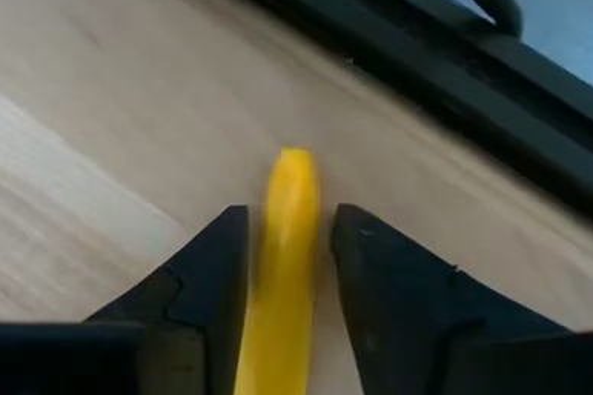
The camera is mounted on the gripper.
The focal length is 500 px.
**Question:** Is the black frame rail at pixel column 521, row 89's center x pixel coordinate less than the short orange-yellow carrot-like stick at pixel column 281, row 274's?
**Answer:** no

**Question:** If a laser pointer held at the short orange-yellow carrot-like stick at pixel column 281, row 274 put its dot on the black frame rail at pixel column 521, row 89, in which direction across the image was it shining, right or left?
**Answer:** right

